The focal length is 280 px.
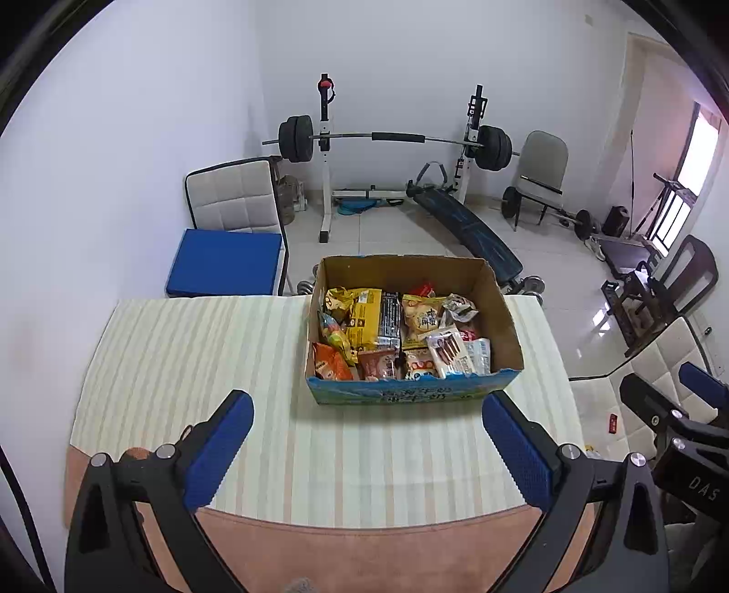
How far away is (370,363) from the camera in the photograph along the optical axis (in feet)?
1.53

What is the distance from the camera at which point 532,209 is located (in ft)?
6.79

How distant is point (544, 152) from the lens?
1.55 metres

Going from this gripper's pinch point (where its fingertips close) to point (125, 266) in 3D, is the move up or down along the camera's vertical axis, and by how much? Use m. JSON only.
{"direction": "up", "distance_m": 0.161}

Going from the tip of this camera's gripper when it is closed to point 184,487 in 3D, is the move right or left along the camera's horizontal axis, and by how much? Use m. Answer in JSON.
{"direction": "left", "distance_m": 0.052}

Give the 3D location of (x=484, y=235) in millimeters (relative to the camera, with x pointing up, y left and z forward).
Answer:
(456, -745, 1623)

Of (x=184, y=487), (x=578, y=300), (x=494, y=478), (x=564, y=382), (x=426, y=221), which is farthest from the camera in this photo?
(x=426, y=221)

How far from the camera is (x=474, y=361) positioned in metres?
0.45

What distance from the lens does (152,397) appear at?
0.44 metres

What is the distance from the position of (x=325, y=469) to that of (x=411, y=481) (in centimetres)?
13.2

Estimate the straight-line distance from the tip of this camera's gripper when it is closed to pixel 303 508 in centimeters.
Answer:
35.1

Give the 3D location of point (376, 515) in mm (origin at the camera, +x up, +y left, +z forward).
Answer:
(-306, -16, 336)

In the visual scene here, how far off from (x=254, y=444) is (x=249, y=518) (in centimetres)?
13.3

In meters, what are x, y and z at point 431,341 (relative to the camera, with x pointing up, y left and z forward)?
(-0.054, -0.108, 0.452)

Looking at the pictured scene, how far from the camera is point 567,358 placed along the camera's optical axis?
4.125 ft

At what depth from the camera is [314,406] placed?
0.45m

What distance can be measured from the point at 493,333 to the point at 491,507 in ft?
1.02

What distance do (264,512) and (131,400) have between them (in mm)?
380

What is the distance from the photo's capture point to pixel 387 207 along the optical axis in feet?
6.80

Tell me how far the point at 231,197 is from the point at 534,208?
2351 mm

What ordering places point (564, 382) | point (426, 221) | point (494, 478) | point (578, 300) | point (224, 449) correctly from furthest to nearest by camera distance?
point (426, 221)
point (578, 300)
point (564, 382)
point (494, 478)
point (224, 449)

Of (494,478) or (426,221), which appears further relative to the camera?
(426,221)

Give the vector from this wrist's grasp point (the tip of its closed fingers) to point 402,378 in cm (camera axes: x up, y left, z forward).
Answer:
(-8.4, -6.3, 33.6)

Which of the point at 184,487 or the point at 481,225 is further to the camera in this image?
the point at 481,225

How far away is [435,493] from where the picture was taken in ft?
1.17

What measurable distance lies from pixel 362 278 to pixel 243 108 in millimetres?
1441
